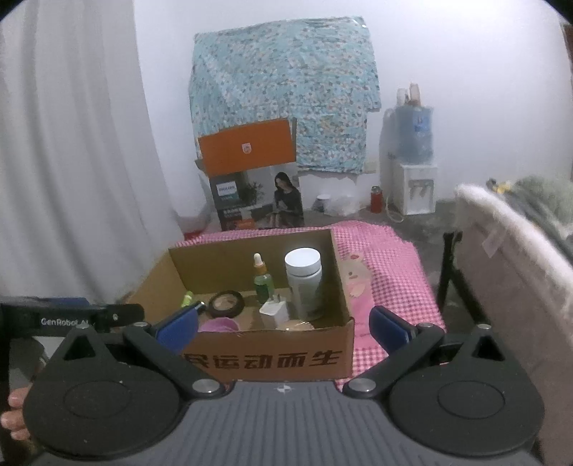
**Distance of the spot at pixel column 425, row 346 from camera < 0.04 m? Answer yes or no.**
No

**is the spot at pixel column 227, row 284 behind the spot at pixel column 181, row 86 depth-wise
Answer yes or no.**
No

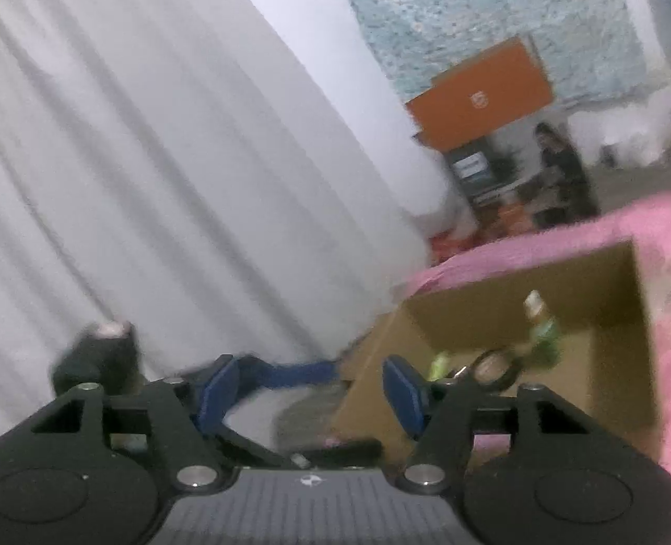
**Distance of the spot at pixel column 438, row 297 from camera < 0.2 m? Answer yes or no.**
No

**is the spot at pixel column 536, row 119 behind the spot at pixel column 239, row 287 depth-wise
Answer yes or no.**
No

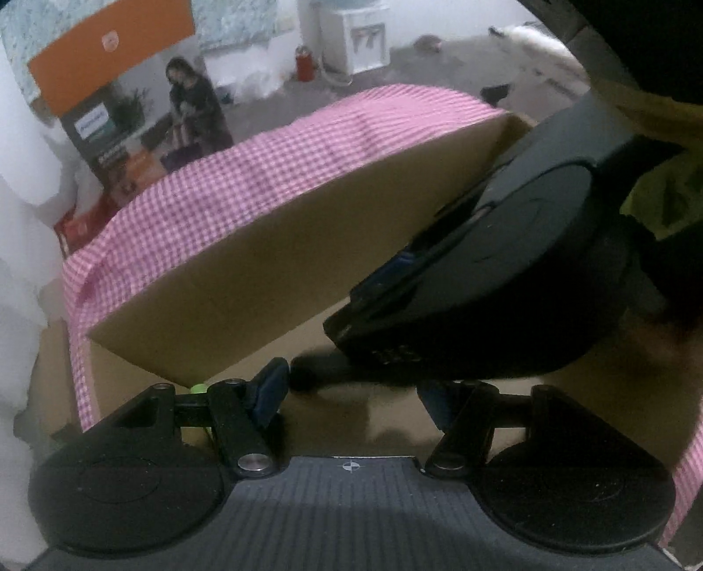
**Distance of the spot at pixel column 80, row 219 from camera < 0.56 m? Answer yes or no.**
No

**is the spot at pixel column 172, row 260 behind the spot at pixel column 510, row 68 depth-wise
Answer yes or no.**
No

